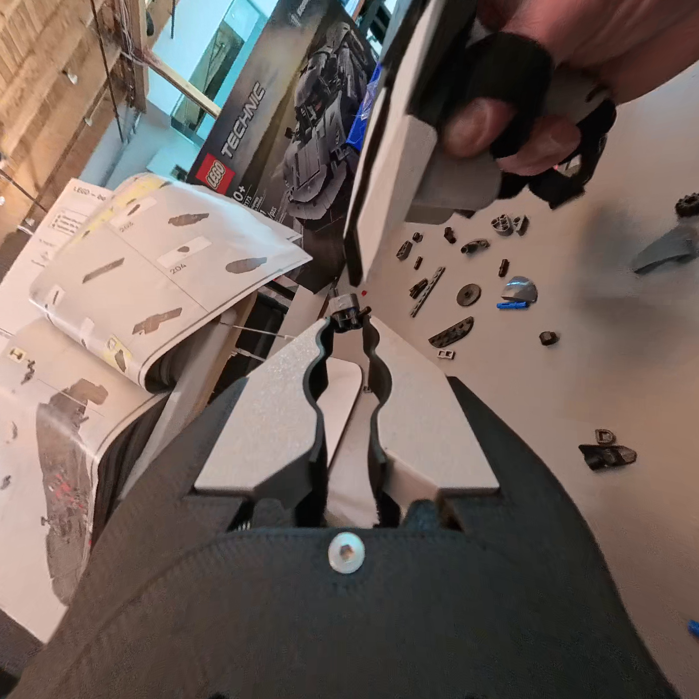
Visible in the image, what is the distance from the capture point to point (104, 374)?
275 millimetres

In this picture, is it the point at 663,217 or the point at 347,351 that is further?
the point at 347,351

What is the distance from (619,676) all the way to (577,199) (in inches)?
11.81

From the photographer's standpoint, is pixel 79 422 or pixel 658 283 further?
pixel 79 422

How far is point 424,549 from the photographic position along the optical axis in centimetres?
4.9

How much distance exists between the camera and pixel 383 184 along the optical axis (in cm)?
12.0

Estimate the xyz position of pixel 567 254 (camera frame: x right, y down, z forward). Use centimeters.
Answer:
(16.9, -7.4, 22.7)

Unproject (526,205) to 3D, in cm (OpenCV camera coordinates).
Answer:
(16.6, -13.4, 27.4)

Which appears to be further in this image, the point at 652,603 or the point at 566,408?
the point at 566,408

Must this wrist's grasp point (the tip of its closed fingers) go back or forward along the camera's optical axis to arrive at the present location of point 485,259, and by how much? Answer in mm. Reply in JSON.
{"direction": "forward", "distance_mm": 136}

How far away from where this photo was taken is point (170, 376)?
277mm

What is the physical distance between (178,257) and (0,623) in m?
0.39

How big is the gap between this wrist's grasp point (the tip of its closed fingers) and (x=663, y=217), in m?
0.22

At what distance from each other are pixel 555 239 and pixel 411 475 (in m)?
0.26

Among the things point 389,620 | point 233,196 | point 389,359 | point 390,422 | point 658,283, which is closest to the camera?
point 389,620

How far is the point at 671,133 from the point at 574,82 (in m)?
0.15

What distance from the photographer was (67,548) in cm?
26.0

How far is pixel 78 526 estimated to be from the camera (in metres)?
0.25

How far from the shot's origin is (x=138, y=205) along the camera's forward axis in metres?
0.33

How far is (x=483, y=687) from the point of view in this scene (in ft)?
0.12

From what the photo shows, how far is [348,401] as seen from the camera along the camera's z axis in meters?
0.36

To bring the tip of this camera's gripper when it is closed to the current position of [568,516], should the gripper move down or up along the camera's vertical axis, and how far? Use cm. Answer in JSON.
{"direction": "down", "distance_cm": 4.8}

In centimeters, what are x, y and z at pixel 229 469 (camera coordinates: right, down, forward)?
(-2.7, 2.7, 6.7)

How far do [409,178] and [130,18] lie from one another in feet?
24.67

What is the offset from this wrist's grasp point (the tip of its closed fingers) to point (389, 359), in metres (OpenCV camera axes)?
(0.014, 0.019, -0.050)

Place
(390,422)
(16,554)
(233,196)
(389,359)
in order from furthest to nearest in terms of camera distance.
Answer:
(233,196), (16,554), (389,359), (390,422)

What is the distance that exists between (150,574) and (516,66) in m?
0.18
